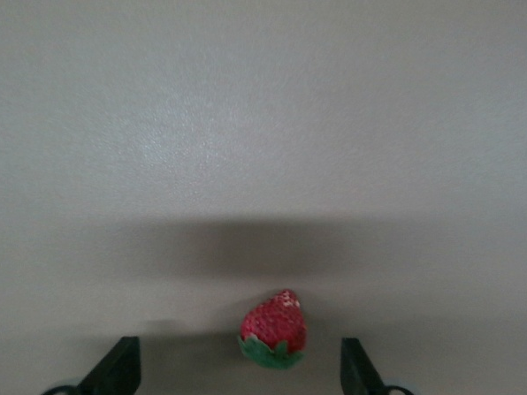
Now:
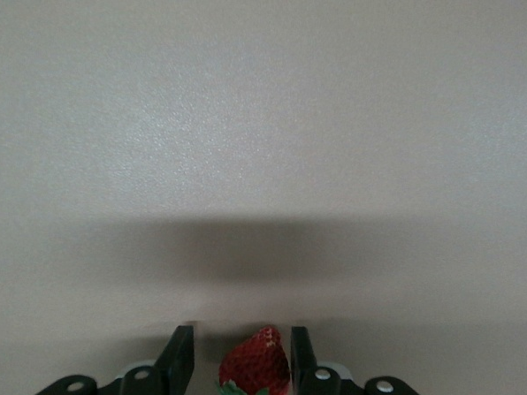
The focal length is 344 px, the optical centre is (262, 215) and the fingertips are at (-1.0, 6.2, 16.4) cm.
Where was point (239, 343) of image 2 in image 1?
[258, 305]
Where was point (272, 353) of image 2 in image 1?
[290, 311]
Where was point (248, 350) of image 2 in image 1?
[267, 309]
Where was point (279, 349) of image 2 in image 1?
[296, 309]
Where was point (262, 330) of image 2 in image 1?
[279, 292]
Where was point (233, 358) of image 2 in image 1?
[254, 317]
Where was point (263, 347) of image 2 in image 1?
[282, 307]
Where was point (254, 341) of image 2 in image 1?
[272, 302]
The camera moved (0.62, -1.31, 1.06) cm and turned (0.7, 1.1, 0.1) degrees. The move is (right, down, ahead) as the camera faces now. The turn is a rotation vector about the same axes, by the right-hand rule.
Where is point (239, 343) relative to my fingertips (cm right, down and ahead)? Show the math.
In image 1: (258, 305)
Lens distortion: small
With the camera's turn undone = (258, 305) rotated by (-0.7, -1.1, -0.1) degrees = (252, 310)
Disparity in y = 310 - 343 = -33 px
Pixels from centre = 310 - 215 = 95 px
Depth = (focal length * move down - pixels from centre * move ahead) / disparity = (344 * (-1.31) - 95 * 1.06) / (-33) = (-450.64 - 100.7) / (-33) = -551.34 / (-33) = 16.7 cm
Right of the camera = (x - centre x) * depth / focal length = (239 - 262) * 16.7 / 344 = -1.1 cm
Down from the camera = (y - centre y) * depth / focal length = (343 - 215) * 16.7 / 344 = 6.2 cm
Offset = (right, down, depth) - fingertips = (-1.1, 6.2, 16.7) - (-1.0, 6.2, 16.4) = (-0.1, 0.0, 0.3) cm
If I closed now, would that point be between the fingertips? yes
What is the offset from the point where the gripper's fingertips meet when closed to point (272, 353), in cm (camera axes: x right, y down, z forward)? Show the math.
In image 1: (290, 311)
Lens distortion: small
With the camera's turn undone = (290, 311) rotated by (-0.7, -1.1, -0.1) degrees = (284, 315)
Disparity in y = 315 - 353 = -38 px
Pixels from centre = 315 - 215 = 100 px
Depth = (focal length * move down - pixels from centre * move ahead) / disparity = (344 * (-1.31) - 100 * 1.06) / (-38) = (-450.64 - 106) / (-38) = -556.64 / (-38) = 14.6 cm
Right of the camera = (x - centre x) * depth / focal length = (272 - 262) * 14.6 / 344 = 0.4 cm
Down from the camera = (y - centre y) * depth / focal length = (353 - 215) * 14.6 / 344 = 5.9 cm
Offset = (right, down, depth) - fingertips = (0.4, 5.9, 14.6) - (-1.0, 6.2, 16.4) = (1.4, -0.3, -1.8) cm
If I closed now, would that point be between the fingertips? yes
